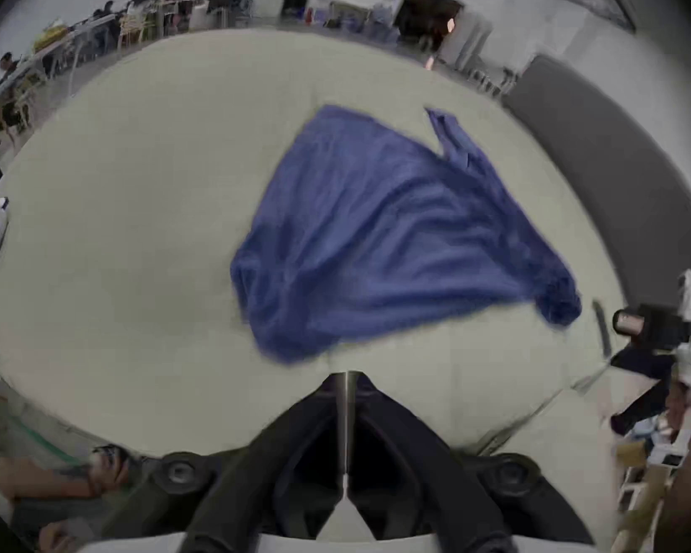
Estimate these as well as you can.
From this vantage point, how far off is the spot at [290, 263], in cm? Close to 23.4 centimeters.
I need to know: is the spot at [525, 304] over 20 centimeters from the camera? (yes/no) yes
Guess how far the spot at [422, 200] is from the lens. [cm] 30.9 centimeters.
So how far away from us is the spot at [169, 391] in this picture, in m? Around 0.154 meters.
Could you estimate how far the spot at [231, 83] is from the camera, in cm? I'd estimate 36.4 centimeters.
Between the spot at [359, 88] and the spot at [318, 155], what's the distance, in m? I'd say 0.352 meters.
